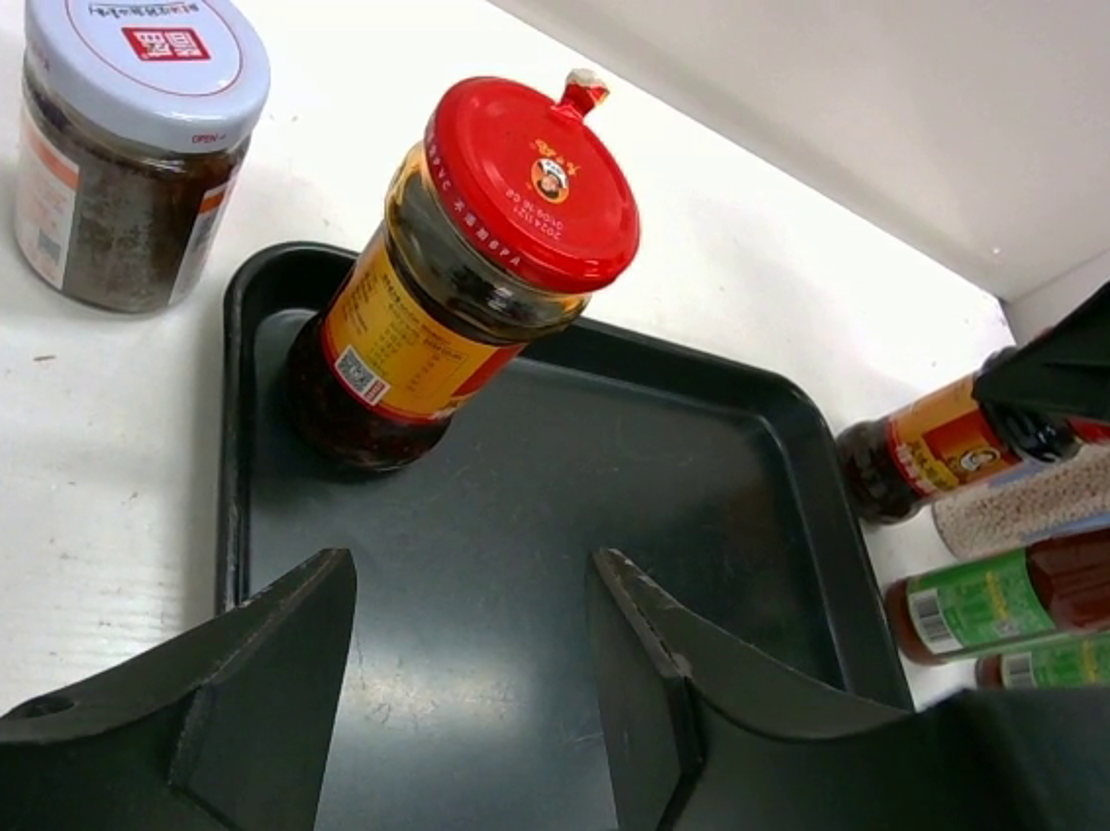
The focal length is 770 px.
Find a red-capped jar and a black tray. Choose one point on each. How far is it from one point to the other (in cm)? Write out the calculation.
Red-capped jar: at (512, 220), depth ≈ 18.6 cm
Black tray: at (469, 808), depth ≈ 26.5 cm
Difference across the image ≈ 17.8 cm
Depth difference = 26.5 - 18.6 = 7.9 cm
Distance = √(difference across the image² + depth difference²) = √(17.8² + 7.9²) = 19.5 cm
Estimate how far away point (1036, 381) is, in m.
0.359
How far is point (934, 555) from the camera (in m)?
0.501
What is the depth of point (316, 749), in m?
0.126
